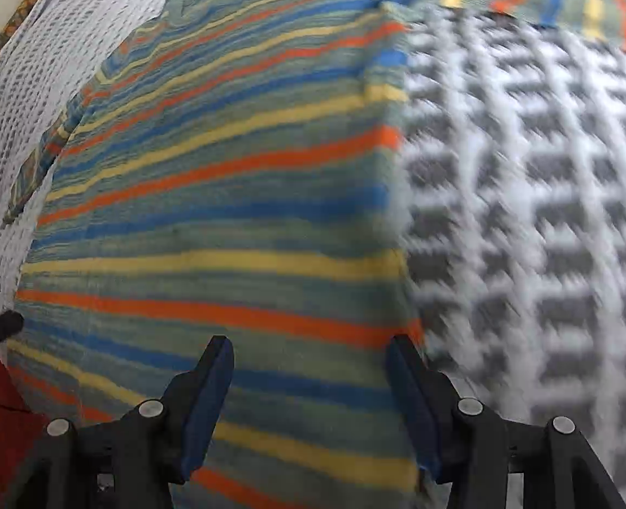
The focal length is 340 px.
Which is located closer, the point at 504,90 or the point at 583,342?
the point at 583,342

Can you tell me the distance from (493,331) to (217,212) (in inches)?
5.92

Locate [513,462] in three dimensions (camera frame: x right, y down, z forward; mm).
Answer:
(49, 50, 59)

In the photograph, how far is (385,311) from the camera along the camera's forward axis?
0.129 metres

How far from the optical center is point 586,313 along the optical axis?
0.097 m

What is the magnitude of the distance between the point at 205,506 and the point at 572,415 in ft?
0.565

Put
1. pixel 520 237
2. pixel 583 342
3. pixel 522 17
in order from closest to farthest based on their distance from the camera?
pixel 583 342 → pixel 520 237 → pixel 522 17

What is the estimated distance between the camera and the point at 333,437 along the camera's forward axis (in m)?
0.117

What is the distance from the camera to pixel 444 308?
0.121 metres

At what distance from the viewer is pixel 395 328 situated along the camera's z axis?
126 millimetres

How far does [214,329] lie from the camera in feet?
0.518

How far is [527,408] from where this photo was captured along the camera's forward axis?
97 millimetres

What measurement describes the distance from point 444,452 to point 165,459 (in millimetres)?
63

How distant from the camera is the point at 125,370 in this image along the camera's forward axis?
0.178 meters

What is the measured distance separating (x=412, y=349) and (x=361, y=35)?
0.635 feet

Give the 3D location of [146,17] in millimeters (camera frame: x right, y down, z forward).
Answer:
(-298, -431, 443)

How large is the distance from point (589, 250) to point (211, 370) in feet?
0.487

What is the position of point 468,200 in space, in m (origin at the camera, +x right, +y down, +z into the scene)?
(0.066, -0.023, 0.132)

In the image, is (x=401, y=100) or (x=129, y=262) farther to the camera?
(x=129, y=262)

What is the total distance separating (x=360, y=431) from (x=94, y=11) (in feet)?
3.640

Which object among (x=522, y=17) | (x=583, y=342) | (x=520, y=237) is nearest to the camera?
(x=583, y=342)

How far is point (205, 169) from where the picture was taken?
0.202 metres

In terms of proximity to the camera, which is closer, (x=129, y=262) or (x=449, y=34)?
(x=449, y=34)
